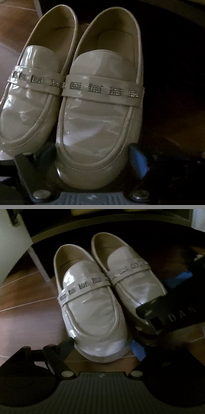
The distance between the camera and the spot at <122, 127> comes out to 13.5 cm.
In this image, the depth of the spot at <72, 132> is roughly 13.5 cm.
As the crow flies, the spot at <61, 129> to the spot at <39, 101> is 4.7 cm.
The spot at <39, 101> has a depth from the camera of 16.6 cm.
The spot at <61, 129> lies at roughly 13.8 cm from the camera.
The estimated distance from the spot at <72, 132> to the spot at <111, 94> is 4.5 cm.
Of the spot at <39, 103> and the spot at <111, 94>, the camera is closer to the spot at <111, 94>.
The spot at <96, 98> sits 14.0 cm from the camera.
